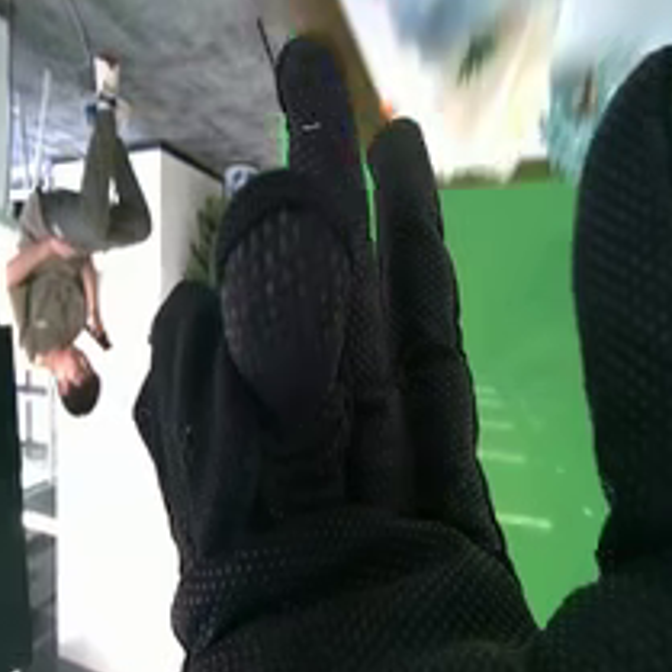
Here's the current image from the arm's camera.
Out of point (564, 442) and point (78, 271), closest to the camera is point (564, 442).
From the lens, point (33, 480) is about 3.0m away.
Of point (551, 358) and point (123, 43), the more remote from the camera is point (123, 43).
